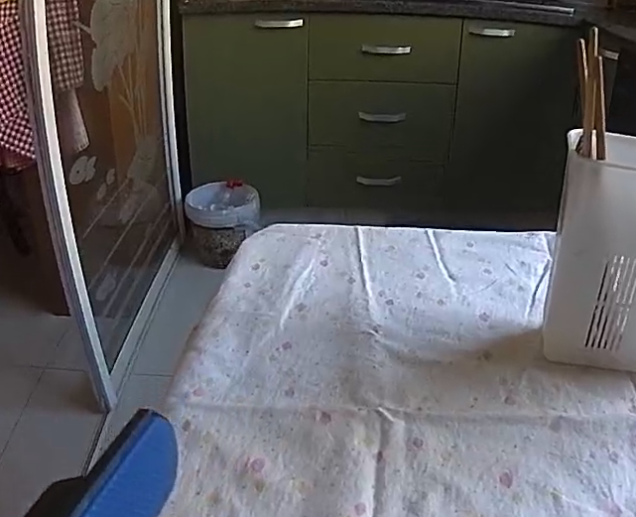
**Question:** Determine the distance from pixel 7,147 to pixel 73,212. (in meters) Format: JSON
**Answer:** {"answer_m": 0.34}

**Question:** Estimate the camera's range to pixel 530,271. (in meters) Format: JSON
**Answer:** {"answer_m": 0.52}

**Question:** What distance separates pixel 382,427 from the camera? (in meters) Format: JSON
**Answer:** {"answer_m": 0.37}

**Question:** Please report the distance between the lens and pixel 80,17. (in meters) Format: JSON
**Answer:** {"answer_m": 1.16}

